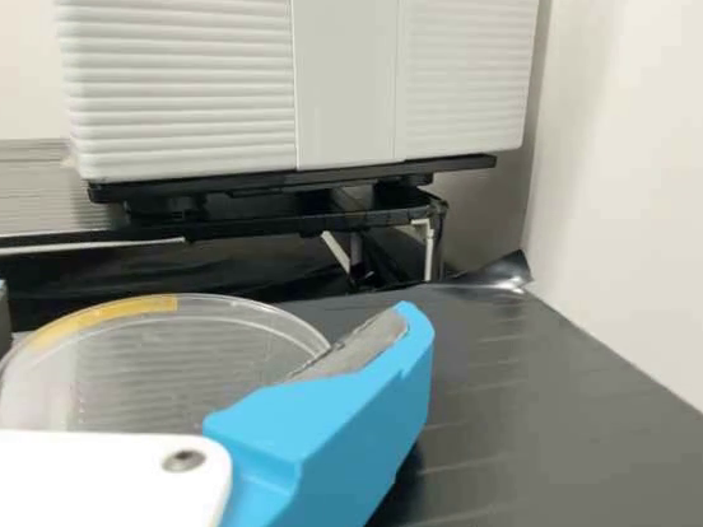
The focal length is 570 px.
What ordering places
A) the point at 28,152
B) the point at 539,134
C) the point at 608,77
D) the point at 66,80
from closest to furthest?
the point at 66,80, the point at 608,77, the point at 539,134, the point at 28,152

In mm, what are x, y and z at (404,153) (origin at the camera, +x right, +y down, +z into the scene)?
(36, -75, 388)

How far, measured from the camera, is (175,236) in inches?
16.06

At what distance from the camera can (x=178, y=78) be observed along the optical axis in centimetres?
32.7

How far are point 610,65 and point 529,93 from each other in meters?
0.08

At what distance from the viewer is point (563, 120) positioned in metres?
0.39

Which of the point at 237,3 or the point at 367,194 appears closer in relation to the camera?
the point at 237,3

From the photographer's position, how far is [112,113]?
12.58 inches

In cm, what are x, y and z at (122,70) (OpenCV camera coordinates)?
(-12.3, -10.4, 31.4)

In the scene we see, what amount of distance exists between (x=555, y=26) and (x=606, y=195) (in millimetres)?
124

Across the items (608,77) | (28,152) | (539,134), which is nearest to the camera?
(608,77)

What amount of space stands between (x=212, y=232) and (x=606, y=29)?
28.9 cm

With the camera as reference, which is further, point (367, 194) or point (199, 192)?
point (367, 194)

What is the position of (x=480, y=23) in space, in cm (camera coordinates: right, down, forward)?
(8.4, -15.6, 37.1)

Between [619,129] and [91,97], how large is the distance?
11.97 inches

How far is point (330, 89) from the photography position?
1.181 ft

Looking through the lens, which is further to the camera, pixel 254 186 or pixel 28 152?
pixel 28 152

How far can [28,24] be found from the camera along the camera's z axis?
0.95m

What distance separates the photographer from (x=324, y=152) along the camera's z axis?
0.37 meters

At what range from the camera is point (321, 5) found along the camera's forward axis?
34.1cm

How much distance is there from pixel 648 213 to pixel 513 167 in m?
0.14

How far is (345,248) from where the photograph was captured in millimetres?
870

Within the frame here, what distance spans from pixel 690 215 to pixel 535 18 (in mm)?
171
